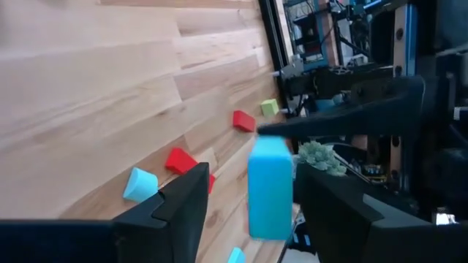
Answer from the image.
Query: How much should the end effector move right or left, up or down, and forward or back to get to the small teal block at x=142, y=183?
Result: left: 4.6 inches, down: 3.6 inches and forward: 5.4 inches
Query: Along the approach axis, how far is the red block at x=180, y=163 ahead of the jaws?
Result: 7.7 inches
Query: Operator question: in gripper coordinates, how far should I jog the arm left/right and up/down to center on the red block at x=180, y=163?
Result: left: 3.4 inches and down: 3.7 inches
